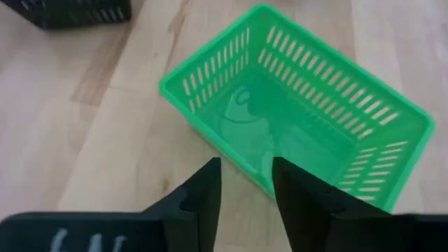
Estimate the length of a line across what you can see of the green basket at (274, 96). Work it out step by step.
Actual size ~ 14.9 cm
Opposite edges: (198, 51), (401, 189)
Apparent size = sqrt((401 - 198)**2 + (189 - 51)**2) = 245 px
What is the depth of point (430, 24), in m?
0.264
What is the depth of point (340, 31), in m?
0.248
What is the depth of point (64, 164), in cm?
17.0
